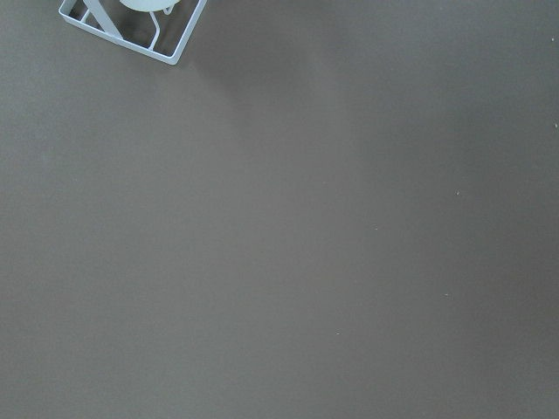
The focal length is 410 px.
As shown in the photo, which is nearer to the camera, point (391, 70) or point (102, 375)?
point (102, 375)

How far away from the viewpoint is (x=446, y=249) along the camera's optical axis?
40.0cm

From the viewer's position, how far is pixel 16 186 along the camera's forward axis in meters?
0.408

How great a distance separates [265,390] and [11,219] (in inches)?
11.83

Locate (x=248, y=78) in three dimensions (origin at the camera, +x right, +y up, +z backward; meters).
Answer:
(-0.033, 0.139, -0.425)

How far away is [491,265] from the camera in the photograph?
1.307 ft

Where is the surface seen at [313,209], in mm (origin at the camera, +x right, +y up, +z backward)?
(33, 3, -406)

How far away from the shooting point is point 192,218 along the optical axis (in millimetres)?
404

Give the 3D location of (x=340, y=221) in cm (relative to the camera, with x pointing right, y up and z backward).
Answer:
(6.0, -0.9, -40.4)

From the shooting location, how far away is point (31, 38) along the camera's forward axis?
431mm

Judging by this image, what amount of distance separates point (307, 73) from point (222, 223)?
0.593 feet

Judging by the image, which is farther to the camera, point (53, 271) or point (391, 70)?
point (391, 70)

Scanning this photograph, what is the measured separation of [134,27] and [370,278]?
14.05 inches

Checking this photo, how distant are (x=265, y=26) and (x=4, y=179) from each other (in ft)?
1.022

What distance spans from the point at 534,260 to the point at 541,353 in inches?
3.47

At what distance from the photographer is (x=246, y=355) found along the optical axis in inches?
15.15

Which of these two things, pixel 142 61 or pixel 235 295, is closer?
pixel 235 295

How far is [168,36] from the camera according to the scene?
1.408ft

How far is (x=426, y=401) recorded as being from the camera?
38.0 cm

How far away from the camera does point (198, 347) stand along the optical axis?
0.386 meters

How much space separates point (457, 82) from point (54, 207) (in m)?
0.432
